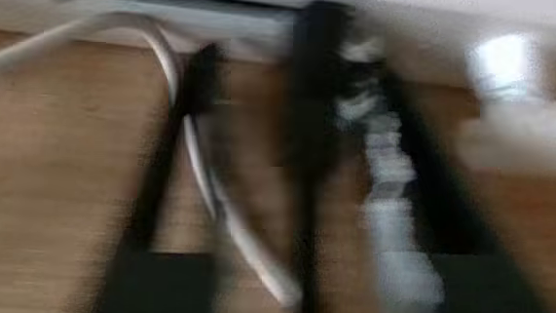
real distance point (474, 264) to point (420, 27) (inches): 2.0
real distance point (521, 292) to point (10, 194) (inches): 3.5
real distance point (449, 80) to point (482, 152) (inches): 1.0
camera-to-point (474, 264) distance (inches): 3.3
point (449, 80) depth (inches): 5.6
